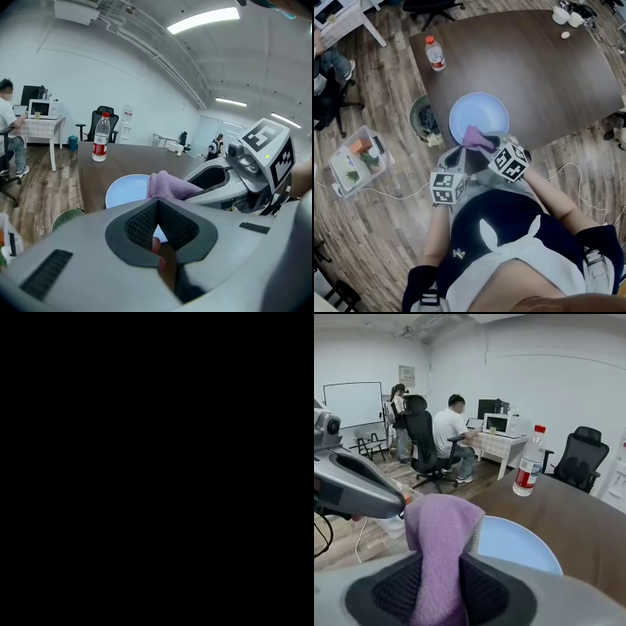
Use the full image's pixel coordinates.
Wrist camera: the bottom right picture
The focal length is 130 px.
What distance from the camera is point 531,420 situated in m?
2.376

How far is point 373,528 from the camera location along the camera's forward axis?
98.8 centimetres

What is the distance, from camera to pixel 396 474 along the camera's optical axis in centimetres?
202.5

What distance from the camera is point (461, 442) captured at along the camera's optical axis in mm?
1911

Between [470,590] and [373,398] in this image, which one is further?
[373,398]

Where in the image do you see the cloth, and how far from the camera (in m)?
(441, 528), 0.098 m

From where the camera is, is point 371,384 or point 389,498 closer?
point 389,498

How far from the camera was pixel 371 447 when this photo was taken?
210.6 cm

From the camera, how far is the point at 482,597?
2.40 inches

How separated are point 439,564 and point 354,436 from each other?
326.2 cm

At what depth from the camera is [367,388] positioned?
2.118m

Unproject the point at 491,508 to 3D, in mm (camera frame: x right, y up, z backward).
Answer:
(62, -108, -366)

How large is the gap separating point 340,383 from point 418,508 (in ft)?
11.156

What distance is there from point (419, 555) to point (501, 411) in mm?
2011

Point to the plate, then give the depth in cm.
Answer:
[519, 541], 26.0 cm

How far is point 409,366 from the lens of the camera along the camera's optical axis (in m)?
2.920

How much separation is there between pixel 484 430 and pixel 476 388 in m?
1.607

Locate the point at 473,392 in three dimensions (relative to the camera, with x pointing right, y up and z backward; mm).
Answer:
(143, 1752, -2879)

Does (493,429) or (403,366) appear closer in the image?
(493,429)
